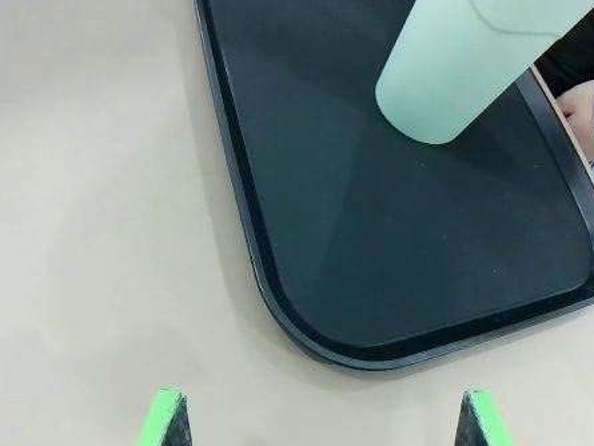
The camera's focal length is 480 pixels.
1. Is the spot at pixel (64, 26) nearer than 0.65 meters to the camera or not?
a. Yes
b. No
a. Yes
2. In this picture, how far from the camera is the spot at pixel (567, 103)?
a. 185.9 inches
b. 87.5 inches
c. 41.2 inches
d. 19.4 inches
d. 19.4 inches
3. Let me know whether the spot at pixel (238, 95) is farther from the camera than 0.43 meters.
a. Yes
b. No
b. No
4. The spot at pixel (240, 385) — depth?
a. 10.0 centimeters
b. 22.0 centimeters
b. 22.0 centimeters
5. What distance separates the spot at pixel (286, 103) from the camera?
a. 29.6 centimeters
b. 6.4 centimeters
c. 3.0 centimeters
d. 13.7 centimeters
a. 29.6 centimeters
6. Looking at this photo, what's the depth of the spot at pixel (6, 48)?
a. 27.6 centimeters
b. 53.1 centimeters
a. 27.6 centimeters
